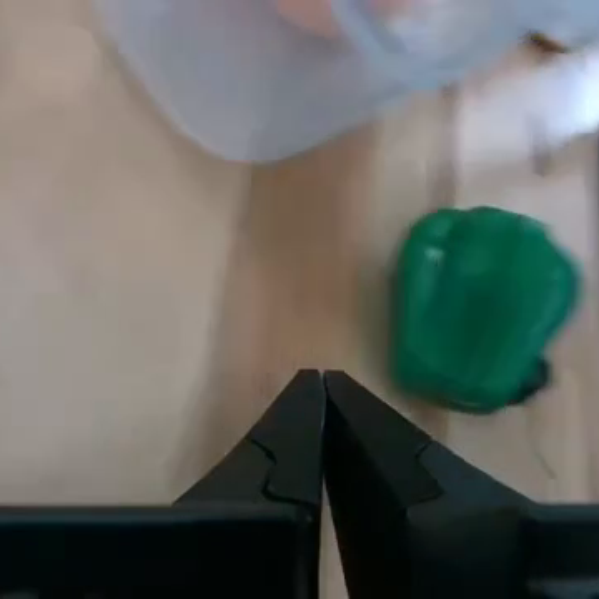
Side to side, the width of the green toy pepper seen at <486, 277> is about 0.044 metres.
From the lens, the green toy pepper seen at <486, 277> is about 0.138 metres away.
